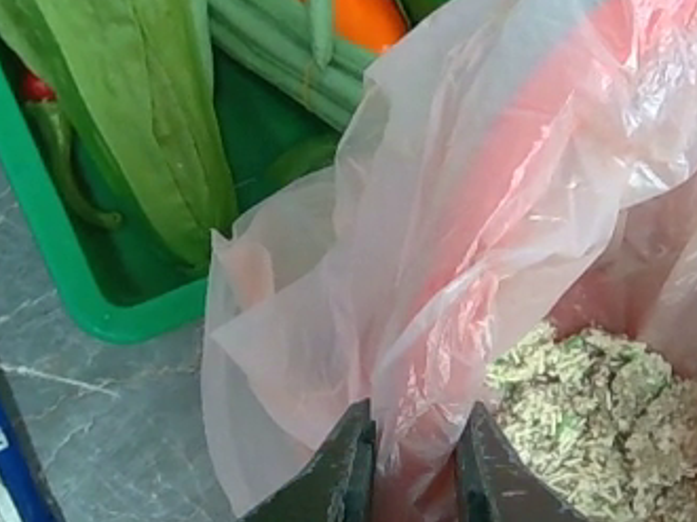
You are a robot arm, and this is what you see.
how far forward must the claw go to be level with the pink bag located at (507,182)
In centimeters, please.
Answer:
1.9
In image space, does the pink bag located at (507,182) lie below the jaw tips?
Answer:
no
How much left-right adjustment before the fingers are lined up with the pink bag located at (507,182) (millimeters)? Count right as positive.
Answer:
15
